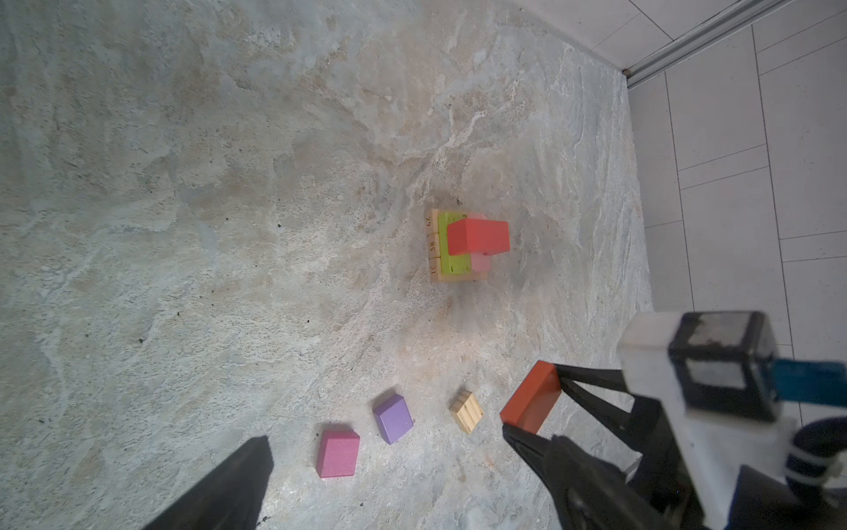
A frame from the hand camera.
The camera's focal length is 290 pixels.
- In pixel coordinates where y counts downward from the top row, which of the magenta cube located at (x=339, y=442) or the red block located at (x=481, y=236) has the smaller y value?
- The red block
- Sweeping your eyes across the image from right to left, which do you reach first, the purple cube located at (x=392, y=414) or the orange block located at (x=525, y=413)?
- The orange block
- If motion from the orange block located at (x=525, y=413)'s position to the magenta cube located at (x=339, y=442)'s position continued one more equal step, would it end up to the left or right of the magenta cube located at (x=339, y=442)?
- Left
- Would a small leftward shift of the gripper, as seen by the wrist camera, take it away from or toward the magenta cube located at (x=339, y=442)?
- Toward
